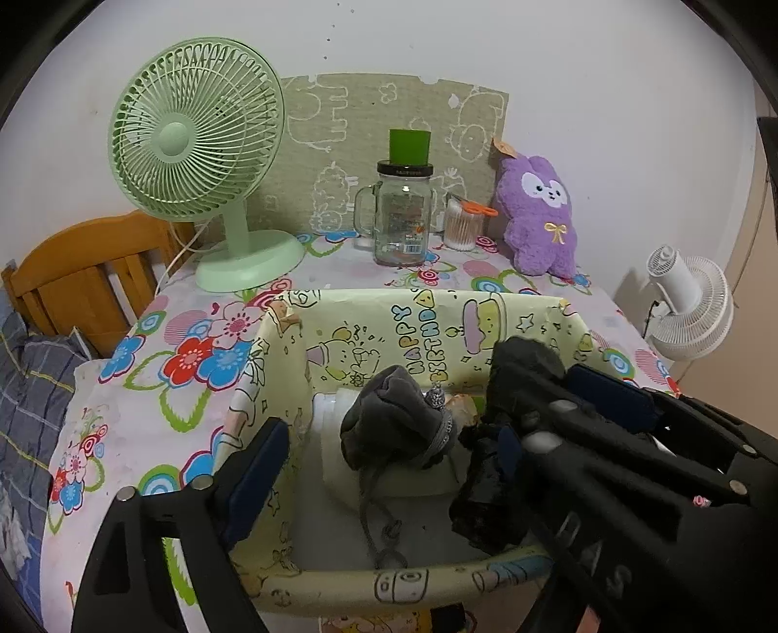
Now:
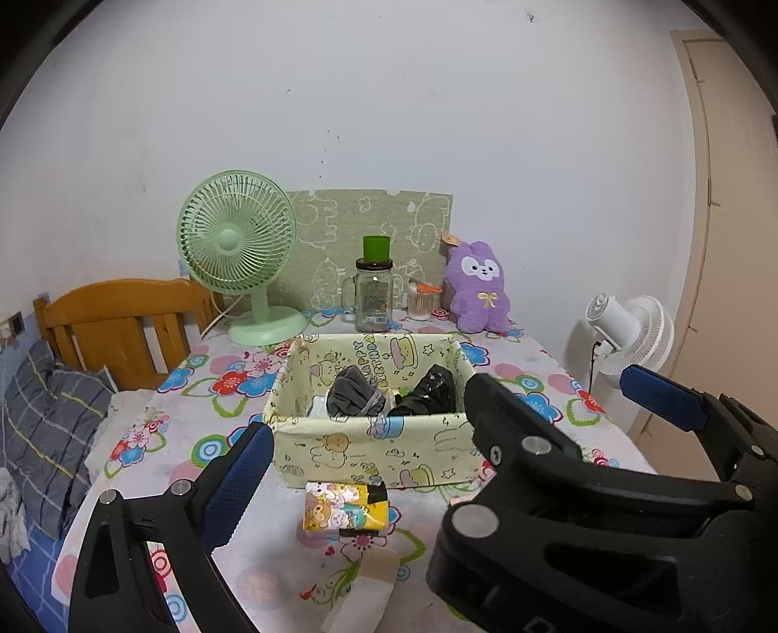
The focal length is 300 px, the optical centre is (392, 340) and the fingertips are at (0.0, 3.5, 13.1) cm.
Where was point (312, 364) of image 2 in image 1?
[309, 347]
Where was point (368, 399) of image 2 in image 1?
[430, 440]
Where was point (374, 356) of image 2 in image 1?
[430, 331]
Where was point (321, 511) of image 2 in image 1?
out of view
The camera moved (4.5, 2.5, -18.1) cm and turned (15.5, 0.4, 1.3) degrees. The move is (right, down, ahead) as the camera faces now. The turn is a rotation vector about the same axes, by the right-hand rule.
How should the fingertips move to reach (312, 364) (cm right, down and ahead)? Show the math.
Match in image 1: (309, 347)
Lens distortion: small
Without the rotation = (309, 347) rotated by (-15.5, -0.4, -1.3) degrees = (304, 433)
Shift in y = 433 - 364 = 69 px
Pixels from centre = 433 - 340 = 93 px
Depth = (focal length * move down - pixels from centre * move ahead) / shift = (300 * 2.5 - 93 * (-18.1)) / 69 = (750 - (-1683.3)) / 69 = 2433.3 / 69 = 35.3 cm
Right of the camera: about -9.6 cm
Down from the camera: about 3.0 cm
From the fingertips = (right, down, depth) - fingertips = (-9.6, 3.0, 35.3) - (0.0, 3.5, 13.1) = (-9.6, -0.5, 22.2) cm
Between the fingers? no
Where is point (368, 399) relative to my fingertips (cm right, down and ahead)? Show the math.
Match in image 1: (430, 440)
Lens distortion: small
Without the rotation = (430, 440) rotated by (-15.5, -0.4, -1.3) degrees = (437, 541)
Shift in y = 541 - 399 = 142 px
Pixels from centre = 541 - 340 = 201 px
Depth = (focal length * move down - pixels from centre * move ahead) / shift = (300 * 2.5 - 201 * (-18.1)) / 142 = (750 - (-3638.1)) / 142 = 4388.1 / 142 = 30.9 cm
Right of the camera = (x - centre x) * depth / focal length = (368 - 392) * 30.9 / 300 = -2.5 cm
Down from the camera = (y - centre y) * depth / focal length = (399 - 340) * 30.9 / 300 = 6.1 cm
From the fingertips = (right, down, depth) - fingertips = (-2.5, 6.1, 30.9) - (0.0, 3.5, 13.1) = (-2.5, 2.6, 17.8) cm
Between the fingers? no
